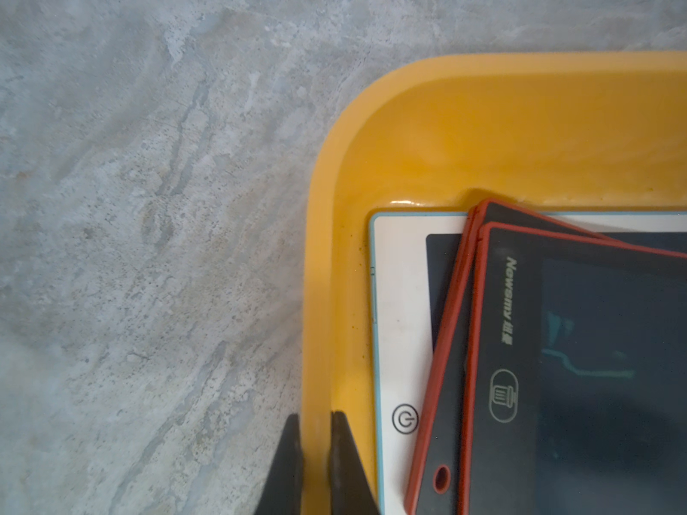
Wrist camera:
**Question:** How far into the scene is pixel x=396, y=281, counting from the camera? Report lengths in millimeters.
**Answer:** Roughly 147 millimeters from the viewpoint.

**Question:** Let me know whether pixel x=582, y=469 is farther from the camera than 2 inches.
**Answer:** Yes.

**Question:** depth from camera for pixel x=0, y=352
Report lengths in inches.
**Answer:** 5.0 inches from the camera.

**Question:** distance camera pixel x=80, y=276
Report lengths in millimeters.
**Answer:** Close to 138 millimeters.

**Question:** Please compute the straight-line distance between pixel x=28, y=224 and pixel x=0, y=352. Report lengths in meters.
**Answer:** About 0.063 meters apart.

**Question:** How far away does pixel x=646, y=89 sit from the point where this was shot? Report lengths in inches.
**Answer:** 4.4 inches or so.

